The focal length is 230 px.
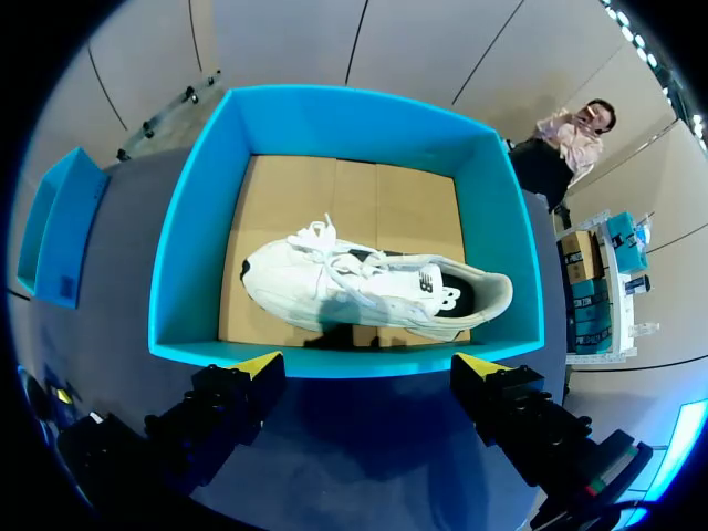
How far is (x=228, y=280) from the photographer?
0.264 metres

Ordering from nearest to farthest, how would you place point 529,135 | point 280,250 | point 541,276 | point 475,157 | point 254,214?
point 280,250 → point 254,214 → point 475,157 → point 541,276 → point 529,135

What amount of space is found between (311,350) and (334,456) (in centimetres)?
16.2

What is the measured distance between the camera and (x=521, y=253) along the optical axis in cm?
23.5

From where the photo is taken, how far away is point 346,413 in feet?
0.859

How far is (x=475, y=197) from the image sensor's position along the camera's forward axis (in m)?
0.326

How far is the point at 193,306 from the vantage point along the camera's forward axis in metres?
0.186

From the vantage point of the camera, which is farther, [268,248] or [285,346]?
[285,346]

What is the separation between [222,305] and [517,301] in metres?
0.365

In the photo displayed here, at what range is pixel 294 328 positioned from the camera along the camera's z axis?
0.272m

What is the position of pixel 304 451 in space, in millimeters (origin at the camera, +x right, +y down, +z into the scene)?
(-87, 241, 235)

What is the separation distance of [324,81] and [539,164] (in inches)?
56.85

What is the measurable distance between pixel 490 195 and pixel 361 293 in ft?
0.782

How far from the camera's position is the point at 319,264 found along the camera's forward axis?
22.4cm

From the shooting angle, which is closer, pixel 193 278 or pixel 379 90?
pixel 193 278

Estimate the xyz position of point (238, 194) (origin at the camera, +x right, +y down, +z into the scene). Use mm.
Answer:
(-194, -115, 291)

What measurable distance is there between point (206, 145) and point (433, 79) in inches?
66.05

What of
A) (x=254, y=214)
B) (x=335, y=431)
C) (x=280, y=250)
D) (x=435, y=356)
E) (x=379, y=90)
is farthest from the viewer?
(x=379, y=90)

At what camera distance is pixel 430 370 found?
15.9 centimetres

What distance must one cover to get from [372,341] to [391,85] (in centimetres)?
170.0

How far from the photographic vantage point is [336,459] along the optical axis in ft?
0.790

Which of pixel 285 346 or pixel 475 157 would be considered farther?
pixel 475 157

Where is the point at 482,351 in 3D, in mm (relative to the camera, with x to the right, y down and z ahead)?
(102, 72, 185)
